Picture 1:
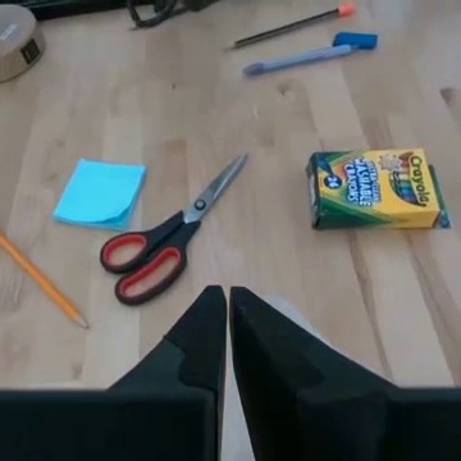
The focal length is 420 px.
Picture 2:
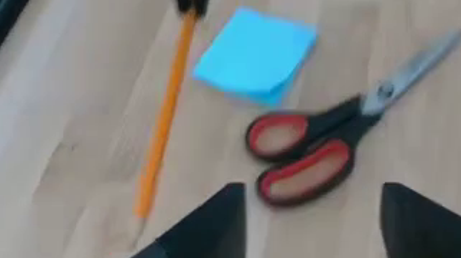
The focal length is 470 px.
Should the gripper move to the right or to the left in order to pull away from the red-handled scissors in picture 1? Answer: Right
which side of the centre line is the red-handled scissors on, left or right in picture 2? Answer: Right
